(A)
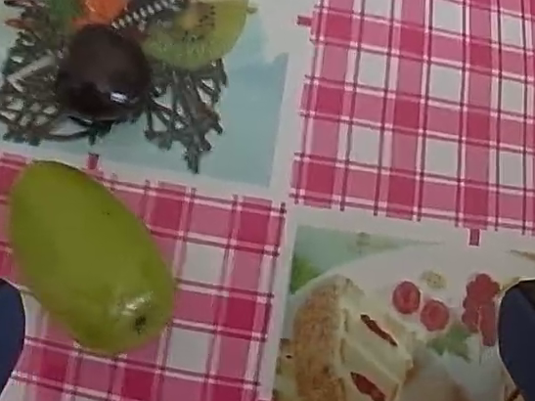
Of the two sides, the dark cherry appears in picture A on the left.
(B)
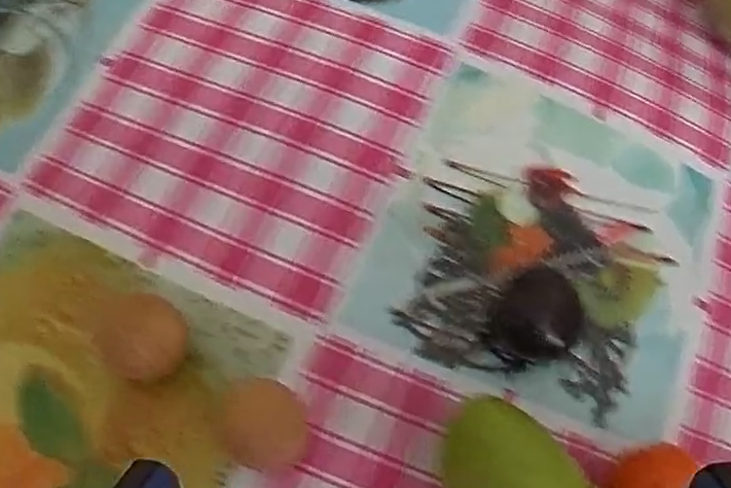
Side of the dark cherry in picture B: right.
